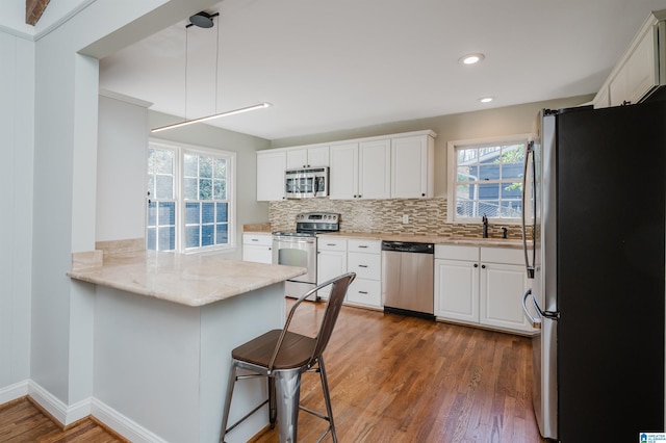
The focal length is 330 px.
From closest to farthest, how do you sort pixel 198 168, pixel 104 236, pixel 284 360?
pixel 284 360 → pixel 104 236 → pixel 198 168

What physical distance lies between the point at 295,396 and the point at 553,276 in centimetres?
140

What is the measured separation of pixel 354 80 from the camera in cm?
313

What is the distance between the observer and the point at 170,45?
8.13 feet

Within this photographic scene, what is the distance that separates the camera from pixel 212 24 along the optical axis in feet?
7.14

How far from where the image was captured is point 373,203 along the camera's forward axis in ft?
15.6

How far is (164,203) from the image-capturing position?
4.33 metres

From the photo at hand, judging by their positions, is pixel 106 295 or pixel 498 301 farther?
pixel 498 301

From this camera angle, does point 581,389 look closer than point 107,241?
Yes

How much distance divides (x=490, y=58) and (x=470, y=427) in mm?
2618

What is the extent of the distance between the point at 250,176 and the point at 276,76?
8.54ft

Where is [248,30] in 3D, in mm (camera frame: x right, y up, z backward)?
(-577, 1298, -2271)

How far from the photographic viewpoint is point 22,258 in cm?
216

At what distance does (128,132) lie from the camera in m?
2.59

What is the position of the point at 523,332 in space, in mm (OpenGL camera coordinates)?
(1882, -1092, -3293)

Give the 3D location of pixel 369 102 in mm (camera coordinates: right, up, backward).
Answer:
(417, 1346, -3773)

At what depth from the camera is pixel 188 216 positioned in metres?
4.61

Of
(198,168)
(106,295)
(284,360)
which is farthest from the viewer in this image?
(198,168)

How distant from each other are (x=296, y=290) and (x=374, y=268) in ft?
4.00

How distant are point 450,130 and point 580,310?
2982 mm

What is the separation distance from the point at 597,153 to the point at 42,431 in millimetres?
3283

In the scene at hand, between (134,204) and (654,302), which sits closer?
(654,302)

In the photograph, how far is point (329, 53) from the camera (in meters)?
2.59
